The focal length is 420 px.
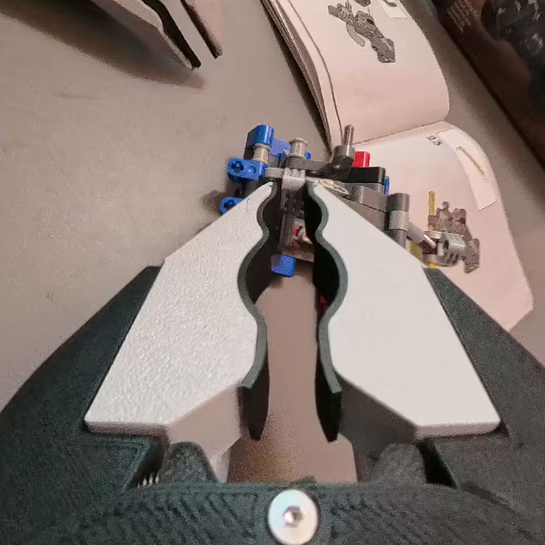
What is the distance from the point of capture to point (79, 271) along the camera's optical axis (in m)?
0.150

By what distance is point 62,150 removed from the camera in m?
0.153

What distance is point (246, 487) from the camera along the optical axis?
0.057 metres

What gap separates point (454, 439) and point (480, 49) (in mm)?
309

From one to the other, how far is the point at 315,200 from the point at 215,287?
1.71 inches

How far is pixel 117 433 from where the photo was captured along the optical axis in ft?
0.222

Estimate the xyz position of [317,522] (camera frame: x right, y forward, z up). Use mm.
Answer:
(6, 54, -29)

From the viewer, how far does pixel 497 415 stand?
0.218ft

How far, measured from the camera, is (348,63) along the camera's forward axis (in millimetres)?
212

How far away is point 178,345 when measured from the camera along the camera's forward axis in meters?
0.079

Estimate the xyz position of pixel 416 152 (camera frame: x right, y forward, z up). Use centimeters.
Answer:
(8.2, 22.8, 7.0)

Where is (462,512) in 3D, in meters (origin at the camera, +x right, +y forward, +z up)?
(0.023, 0.053, -0.028)

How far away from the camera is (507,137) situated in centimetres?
29.4

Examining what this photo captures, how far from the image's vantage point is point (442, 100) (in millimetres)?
249
